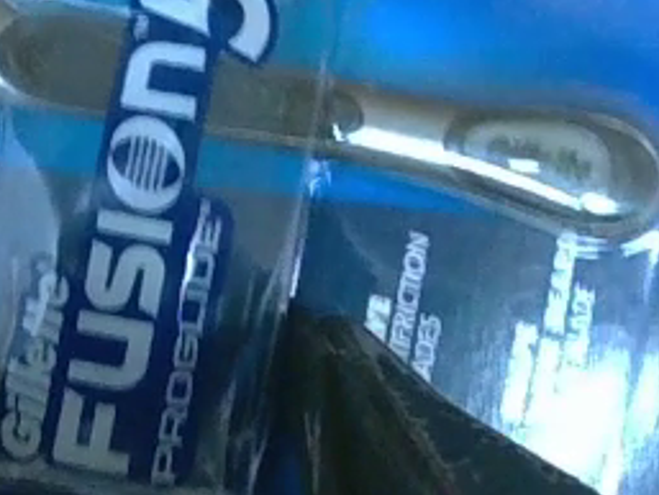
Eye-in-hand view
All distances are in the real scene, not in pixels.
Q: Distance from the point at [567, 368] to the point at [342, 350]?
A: About 4.9 cm
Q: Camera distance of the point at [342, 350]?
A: About 13.4 cm
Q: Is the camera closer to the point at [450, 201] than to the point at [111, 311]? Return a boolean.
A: False
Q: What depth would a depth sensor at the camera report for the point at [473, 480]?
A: About 9.6 cm
